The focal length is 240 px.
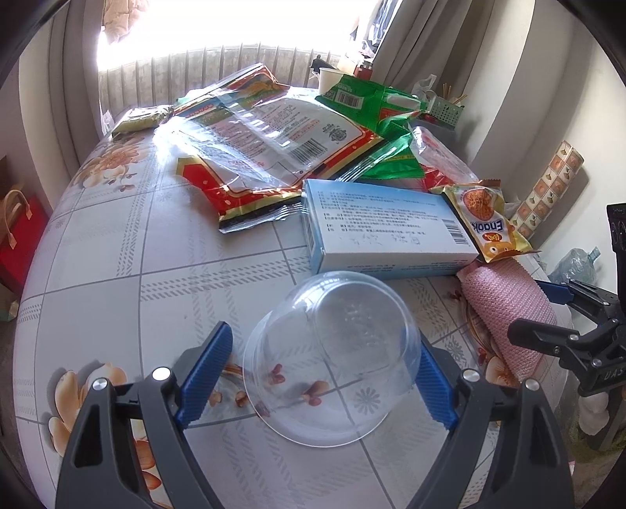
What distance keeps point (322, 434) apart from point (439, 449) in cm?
7.2

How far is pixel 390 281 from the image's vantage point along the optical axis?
6.32 inches

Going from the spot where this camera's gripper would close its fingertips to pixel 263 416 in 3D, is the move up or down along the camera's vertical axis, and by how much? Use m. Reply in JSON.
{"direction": "down", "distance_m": 0.038}

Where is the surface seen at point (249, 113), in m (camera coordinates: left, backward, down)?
(0.076, -0.242, -0.181)

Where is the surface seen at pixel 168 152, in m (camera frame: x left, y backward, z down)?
(0.170, -0.225, -0.132)

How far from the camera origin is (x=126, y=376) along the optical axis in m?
0.089

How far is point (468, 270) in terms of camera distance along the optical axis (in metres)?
0.165

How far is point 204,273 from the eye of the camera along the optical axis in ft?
0.459

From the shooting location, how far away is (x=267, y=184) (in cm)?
18.9

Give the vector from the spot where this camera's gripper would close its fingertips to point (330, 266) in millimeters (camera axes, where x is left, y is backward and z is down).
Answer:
(-10, -5, -34)

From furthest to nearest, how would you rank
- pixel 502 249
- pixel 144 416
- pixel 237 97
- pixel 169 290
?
pixel 237 97, pixel 502 249, pixel 169 290, pixel 144 416

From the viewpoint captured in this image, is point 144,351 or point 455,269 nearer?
point 144,351

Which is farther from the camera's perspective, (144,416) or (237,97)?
(237,97)

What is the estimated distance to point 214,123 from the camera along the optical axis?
230 millimetres

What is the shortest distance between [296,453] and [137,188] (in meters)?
0.245

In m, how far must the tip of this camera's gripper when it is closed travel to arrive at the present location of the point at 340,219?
0.066

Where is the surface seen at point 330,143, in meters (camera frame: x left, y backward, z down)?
(-0.017, -0.214, -0.118)

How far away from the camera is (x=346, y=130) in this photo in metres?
0.214

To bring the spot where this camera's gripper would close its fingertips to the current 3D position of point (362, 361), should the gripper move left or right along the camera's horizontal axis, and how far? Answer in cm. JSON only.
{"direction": "right", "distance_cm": 1.9}

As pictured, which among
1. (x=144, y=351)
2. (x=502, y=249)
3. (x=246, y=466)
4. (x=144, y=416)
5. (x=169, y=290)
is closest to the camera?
(x=144, y=416)

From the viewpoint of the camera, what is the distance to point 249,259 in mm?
153

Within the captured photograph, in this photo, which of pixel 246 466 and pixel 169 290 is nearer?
pixel 246 466

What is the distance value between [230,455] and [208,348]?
0.180ft

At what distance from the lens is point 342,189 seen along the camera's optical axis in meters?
0.164

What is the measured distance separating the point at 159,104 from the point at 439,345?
2.494 m

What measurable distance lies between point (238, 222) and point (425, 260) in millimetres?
132

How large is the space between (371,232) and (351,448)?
0.122 meters
